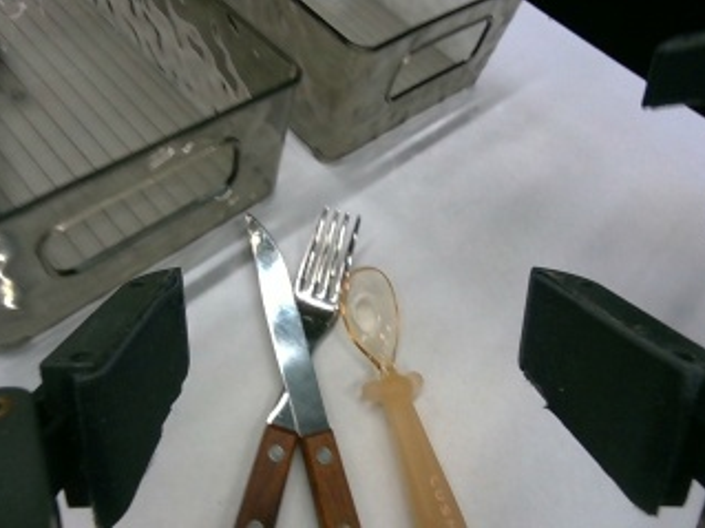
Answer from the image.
1. From where this photo was taken, how far away is the spot at column 432, row 239? Give it in cm.
The spot at column 432, row 239 sits about 26.5 centimetres away.
2. Depth estimate for the spot at column 498, row 233, please. Give it in cm.
Looks like 28.0 centimetres.
3. How far does the camera sit from the spot at column 664, row 352? Give it in cm.
It's 6.9 centimetres away.
